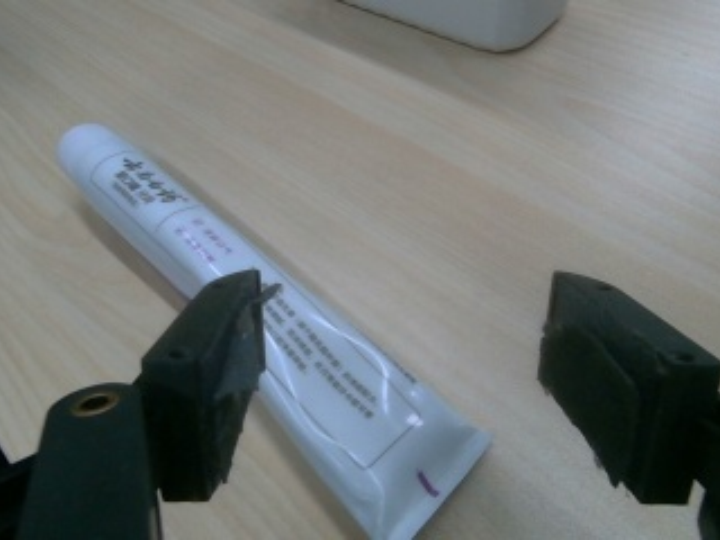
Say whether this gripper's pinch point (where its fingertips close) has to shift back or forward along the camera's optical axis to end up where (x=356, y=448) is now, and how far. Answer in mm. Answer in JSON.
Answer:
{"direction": "forward", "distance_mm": 20}

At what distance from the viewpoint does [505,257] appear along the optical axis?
18.6 centimetres

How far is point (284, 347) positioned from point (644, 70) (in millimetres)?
224

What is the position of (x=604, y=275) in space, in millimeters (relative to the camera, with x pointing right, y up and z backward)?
(89, -2, -178)

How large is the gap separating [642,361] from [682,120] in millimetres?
197

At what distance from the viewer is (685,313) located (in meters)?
0.167

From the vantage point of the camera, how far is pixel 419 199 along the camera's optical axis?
8.07 inches

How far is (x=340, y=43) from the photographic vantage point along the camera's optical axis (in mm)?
273

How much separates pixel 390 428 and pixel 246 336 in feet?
0.217

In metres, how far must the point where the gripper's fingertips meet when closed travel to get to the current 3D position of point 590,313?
0.042

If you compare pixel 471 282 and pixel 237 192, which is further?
pixel 237 192

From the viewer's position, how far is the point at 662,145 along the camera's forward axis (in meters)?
0.211

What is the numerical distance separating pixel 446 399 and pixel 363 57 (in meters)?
0.192

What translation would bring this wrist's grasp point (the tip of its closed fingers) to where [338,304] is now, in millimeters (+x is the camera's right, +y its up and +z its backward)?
(-16, -6, -67)

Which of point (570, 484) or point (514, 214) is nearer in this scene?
point (570, 484)

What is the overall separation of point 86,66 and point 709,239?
1.068 feet

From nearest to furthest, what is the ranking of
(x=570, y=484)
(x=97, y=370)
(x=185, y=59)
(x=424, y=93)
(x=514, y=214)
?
(x=570, y=484)
(x=97, y=370)
(x=514, y=214)
(x=424, y=93)
(x=185, y=59)

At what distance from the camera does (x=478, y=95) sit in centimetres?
23.8

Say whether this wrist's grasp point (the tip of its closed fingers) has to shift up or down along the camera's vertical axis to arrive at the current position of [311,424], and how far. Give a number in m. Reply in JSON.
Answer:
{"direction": "down", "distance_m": 0.036}

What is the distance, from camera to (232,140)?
23.5cm

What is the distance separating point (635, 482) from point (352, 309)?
11.6 cm

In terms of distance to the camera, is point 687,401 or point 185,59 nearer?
point 687,401

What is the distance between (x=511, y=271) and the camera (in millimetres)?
182

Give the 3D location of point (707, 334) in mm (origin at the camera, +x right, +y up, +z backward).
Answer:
(116, -21, -162)

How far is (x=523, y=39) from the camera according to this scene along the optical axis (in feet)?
0.822

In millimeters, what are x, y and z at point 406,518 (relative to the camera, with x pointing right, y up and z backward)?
(12, -65, -127)

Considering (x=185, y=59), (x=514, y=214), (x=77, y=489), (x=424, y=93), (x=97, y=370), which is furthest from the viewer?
(x=185, y=59)
